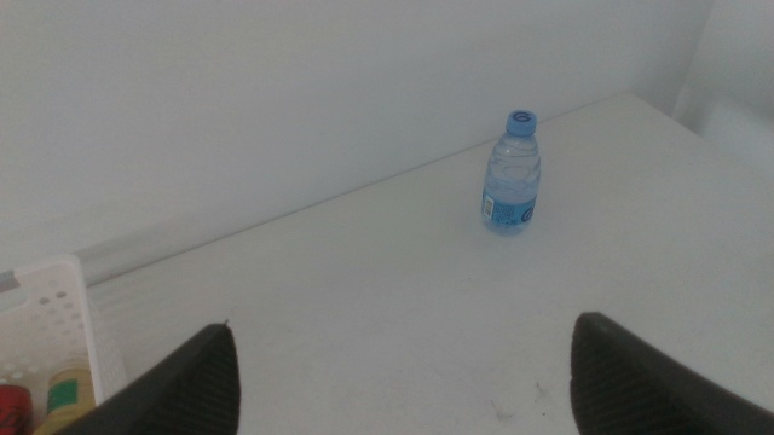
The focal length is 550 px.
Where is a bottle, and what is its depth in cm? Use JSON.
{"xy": [512, 180], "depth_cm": 63.4}
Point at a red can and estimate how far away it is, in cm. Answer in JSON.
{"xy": [15, 394], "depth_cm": 51.8}
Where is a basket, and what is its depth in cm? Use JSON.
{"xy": [52, 325], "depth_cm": 53.8}
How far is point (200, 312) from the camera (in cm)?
63.7
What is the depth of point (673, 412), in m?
0.081
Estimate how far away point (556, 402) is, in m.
0.538
